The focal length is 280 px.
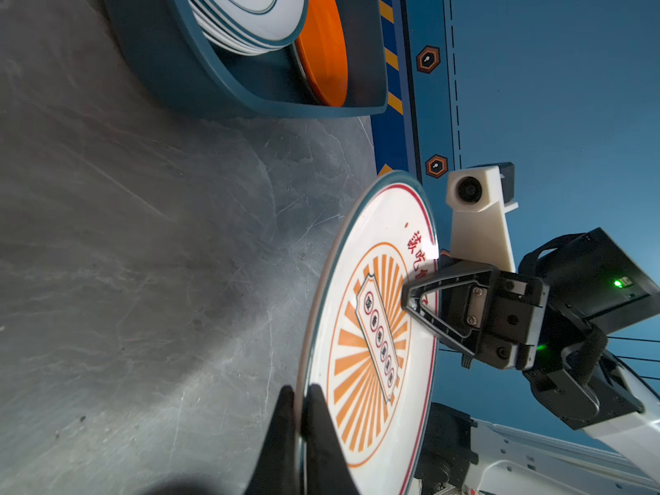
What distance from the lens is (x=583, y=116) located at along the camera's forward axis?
522mm

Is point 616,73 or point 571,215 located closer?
point 616,73

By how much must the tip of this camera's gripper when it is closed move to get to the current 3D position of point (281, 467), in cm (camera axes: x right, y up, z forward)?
(0.1, 0.5, -3.4)

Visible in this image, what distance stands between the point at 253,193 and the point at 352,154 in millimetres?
264

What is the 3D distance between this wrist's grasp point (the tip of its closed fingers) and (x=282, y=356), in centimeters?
19.3

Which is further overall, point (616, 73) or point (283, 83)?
point (616, 73)

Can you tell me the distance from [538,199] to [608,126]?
13.9 centimetres

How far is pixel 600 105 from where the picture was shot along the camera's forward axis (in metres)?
0.511

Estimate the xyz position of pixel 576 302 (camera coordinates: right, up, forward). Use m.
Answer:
(0.205, -0.042, 0.258)

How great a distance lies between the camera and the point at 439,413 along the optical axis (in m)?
0.431

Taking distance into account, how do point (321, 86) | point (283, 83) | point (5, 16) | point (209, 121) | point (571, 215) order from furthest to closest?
point (571, 215), point (321, 86), point (283, 83), point (209, 121), point (5, 16)

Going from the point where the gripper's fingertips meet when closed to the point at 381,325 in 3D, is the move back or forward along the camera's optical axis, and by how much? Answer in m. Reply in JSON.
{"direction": "forward", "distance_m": 0.075}

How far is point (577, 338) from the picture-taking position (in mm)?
271

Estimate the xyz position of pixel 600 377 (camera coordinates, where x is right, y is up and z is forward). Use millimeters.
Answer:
(241, -109, 281)

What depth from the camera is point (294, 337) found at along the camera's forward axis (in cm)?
29.6

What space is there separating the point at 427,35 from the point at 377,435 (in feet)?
2.136

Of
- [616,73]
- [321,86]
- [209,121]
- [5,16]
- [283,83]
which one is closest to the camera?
[5,16]

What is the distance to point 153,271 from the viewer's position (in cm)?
16.0

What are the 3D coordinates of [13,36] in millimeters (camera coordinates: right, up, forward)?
(-139, 87, 105)

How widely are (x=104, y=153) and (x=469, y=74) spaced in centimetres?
62.8

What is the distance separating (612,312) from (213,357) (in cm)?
32.1

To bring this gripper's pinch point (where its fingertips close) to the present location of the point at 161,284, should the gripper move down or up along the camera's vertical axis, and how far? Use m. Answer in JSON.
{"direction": "up", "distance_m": 0.027}

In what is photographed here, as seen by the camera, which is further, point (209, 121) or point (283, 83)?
point (283, 83)

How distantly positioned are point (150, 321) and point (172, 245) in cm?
4.6

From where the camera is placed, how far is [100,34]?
13.6 cm

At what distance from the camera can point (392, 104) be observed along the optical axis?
619mm

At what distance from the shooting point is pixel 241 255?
0.747 ft
